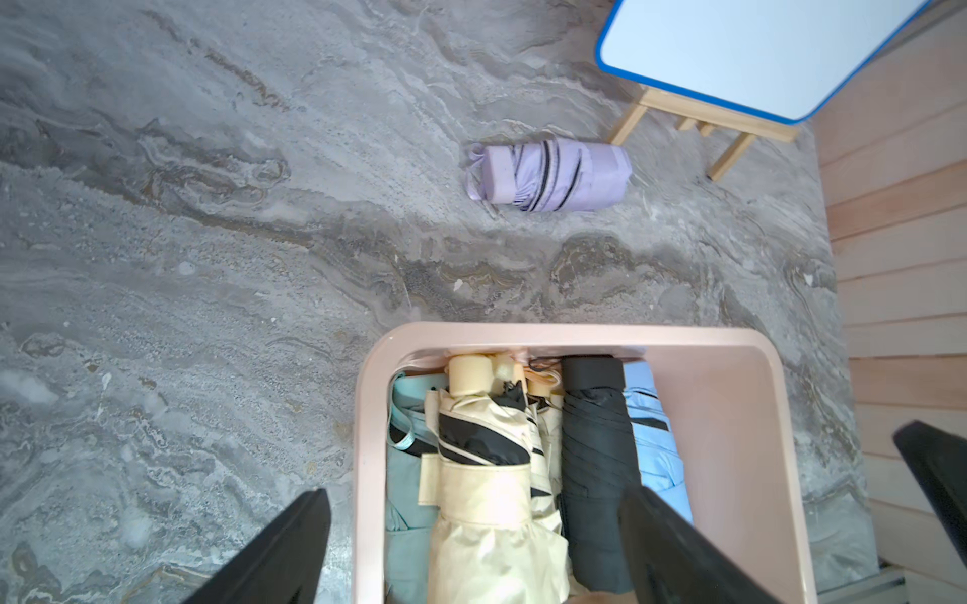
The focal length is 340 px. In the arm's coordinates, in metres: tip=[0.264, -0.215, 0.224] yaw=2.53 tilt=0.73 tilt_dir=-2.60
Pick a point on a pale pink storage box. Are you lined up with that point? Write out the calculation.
Pale pink storage box: pixel (716, 368)
Where the gripper would land, going straight down: (399, 425)
Error right in the picture ~ 0.232 m
Error up in the picture ~ 0.036 m
Picture right, in the arm's axes = (cos(yaw), sin(yaw)) = (cos(2.53), sin(2.53)) = (-0.819, 0.574)
Picture up, in the arm's axes = (-sin(yaw), cos(yaw)) = (-0.574, -0.819)
Move = error right * picture right + error up * picture up = 0.232 * (-0.819, 0.574) + 0.036 * (-0.574, -0.819) = (-0.211, 0.104) m
Target = tip + move = (0.264, -0.215) + (-0.211, 0.104) = (0.053, -0.111) m
Distance to move = sqrt((-0.211)**2 + 0.104**2) = 0.235 m
Lined up (within 0.02 m)? 0.235 >= 0.02, so no
